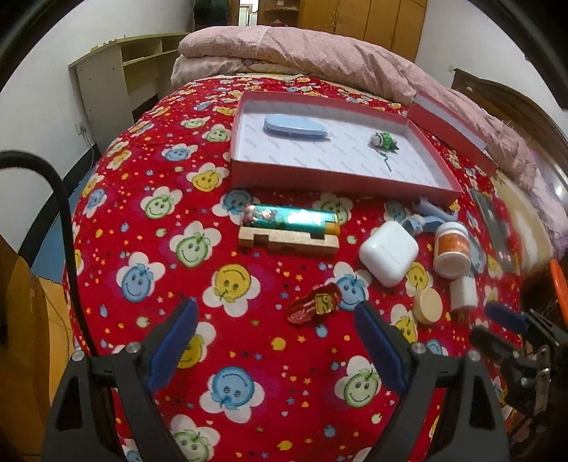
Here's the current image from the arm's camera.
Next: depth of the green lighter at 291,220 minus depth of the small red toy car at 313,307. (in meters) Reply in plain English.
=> The green lighter at 291,220 is farther from the camera than the small red toy car at 313,307 by 0.034 metres.
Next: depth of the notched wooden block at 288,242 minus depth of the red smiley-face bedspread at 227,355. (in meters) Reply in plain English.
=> The notched wooden block at 288,242 is farther from the camera than the red smiley-face bedspread at 227,355 by 0.035 metres.
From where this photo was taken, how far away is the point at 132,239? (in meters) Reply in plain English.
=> From the lens, the point at 132,239 is about 0.154 metres away.
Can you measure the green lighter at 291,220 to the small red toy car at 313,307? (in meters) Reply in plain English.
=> The small red toy car at 313,307 lies at a distance from the green lighter at 291,220 of about 0.070 metres.
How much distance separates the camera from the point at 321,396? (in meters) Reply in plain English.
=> By my estimate, the point at 321,396 is 0.115 metres from the camera.
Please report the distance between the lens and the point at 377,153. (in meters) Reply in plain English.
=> The point at 377,153 has a depth from the camera of 0.249 metres.
